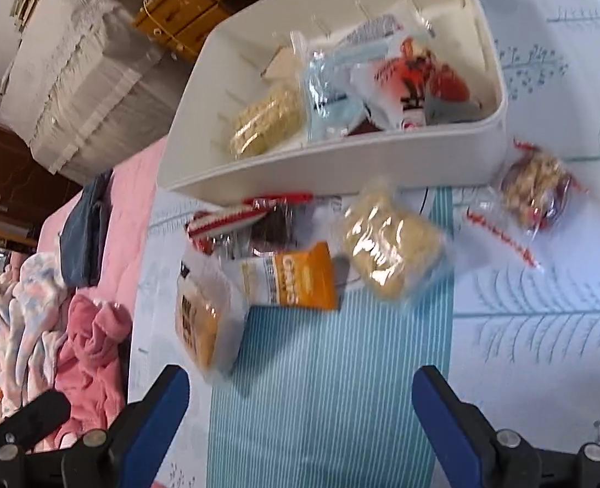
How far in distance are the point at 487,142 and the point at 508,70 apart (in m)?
0.14

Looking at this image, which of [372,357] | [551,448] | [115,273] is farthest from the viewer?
[115,273]

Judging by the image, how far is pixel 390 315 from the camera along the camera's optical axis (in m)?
0.24

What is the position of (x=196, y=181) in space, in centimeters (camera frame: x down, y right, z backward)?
(-5.5, -8.9, -28.1)

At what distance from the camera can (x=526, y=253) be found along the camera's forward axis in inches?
7.54

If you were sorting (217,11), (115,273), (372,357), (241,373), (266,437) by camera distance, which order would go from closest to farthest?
(372,357), (266,437), (241,373), (115,273), (217,11)

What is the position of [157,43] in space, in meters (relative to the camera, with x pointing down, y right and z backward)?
(-0.904, -0.622, -1.199)

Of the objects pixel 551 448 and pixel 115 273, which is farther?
pixel 115 273

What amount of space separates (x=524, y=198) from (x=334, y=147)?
124mm

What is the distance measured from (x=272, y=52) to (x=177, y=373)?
42.9cm

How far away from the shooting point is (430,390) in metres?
0.09

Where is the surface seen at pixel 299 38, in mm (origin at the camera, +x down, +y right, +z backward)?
(-210, -1, -297)

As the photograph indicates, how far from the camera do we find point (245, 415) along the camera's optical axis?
28.8 centimetres

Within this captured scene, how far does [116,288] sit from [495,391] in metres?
0.89

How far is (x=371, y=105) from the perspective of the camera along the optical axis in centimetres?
21.1

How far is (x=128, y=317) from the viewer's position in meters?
0.72

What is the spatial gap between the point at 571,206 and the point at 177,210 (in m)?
0.45

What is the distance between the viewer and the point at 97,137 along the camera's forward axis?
1616 millimetres

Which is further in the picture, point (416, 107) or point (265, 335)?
point (265, 335)

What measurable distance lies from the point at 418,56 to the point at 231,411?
1.129 feet

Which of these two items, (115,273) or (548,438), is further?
(115,273)

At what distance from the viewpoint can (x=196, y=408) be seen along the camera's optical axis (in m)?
0.33

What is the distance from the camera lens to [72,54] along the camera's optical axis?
3.682 feet
